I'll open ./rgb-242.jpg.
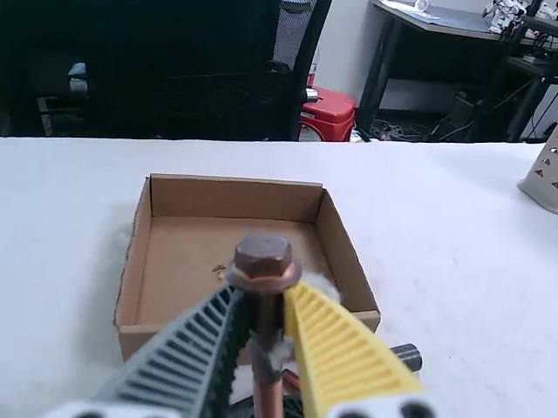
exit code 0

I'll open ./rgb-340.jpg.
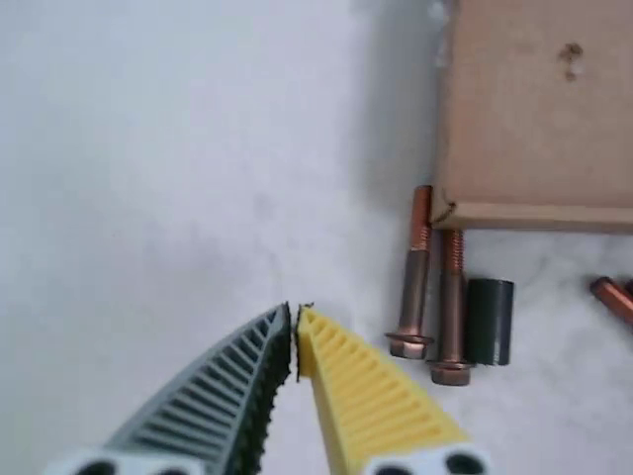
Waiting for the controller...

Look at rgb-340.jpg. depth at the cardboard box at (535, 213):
0.156 metres.
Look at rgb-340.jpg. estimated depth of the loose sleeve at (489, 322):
0.181 metres.
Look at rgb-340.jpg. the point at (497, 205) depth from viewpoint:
0.159 metres.
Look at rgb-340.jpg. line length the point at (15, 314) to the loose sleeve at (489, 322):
0.224 metres.
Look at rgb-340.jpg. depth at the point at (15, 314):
0.223 metres.
